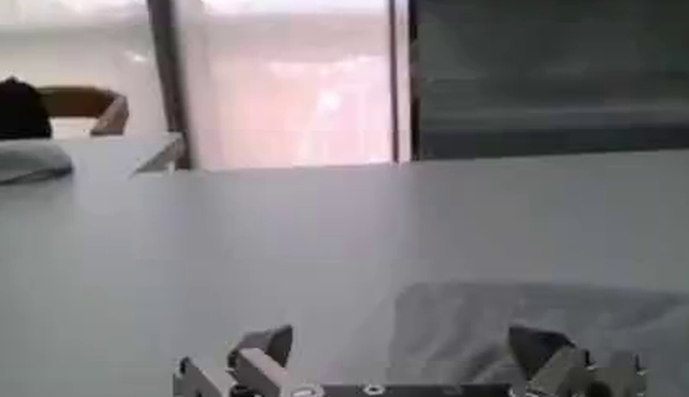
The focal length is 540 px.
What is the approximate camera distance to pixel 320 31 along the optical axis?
162.3 cm

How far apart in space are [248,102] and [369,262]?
4.673 feet

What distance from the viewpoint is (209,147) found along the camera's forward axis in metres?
1.79

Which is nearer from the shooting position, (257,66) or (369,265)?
(369,265)

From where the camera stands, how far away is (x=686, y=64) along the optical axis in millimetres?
1413

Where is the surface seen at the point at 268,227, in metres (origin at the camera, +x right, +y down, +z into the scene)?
(-0.062, 0.025, 0.449)

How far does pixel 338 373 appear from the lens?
0.27 meters

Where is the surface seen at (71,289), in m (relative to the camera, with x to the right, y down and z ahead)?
(-0.184, 0.062, 0.370)

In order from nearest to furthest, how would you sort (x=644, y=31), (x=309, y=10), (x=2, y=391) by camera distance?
(x=2, y=391) < (x=644, y=31) < (x=309, y=10)

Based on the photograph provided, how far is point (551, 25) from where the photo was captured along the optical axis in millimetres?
1393

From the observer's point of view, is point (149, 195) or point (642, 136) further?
point (642, 136)

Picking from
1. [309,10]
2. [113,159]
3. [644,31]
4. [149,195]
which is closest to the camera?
[149,195]

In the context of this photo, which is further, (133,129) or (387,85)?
(133,129)

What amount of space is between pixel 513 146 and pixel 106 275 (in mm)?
1275

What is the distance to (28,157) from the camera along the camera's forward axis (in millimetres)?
631

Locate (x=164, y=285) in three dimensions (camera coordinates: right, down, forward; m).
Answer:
(-0.121, 0.059, 0.369)

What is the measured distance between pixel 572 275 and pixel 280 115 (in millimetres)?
1463

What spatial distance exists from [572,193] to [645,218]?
72 millimetres

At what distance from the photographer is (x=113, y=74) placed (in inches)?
68.74

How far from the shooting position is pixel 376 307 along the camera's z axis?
0.32 m

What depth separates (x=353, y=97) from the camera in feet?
5.50

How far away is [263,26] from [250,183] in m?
1.20

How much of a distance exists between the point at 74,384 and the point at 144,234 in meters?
0.19
